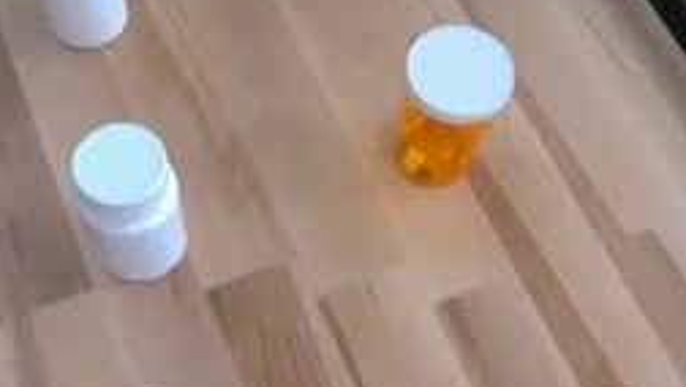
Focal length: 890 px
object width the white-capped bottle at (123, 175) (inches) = 1.5
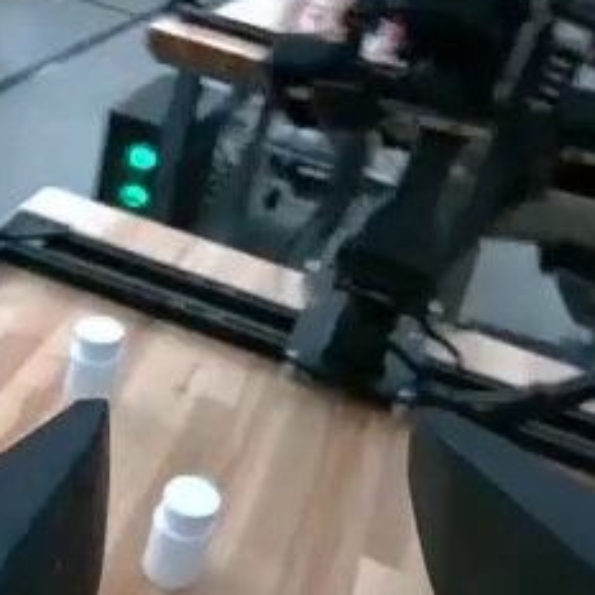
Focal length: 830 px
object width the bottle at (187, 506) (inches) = 1.5
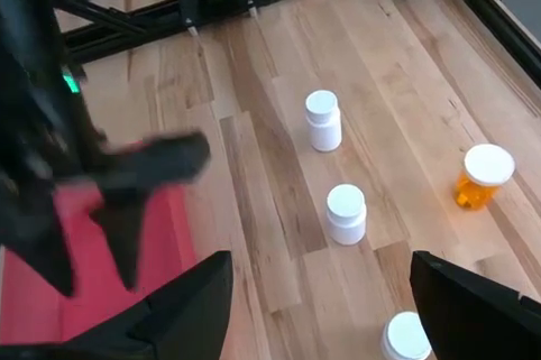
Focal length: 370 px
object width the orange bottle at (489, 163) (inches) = 1.6
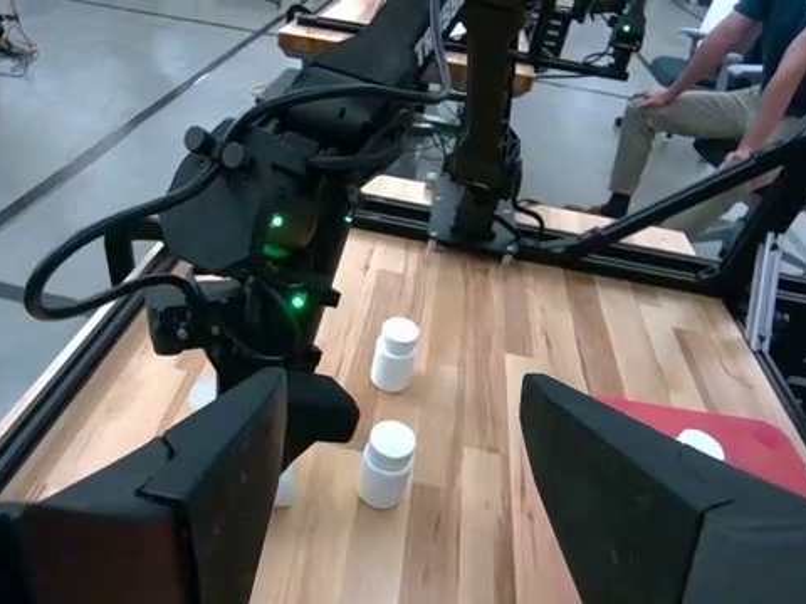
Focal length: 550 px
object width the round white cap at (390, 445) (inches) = 1.4
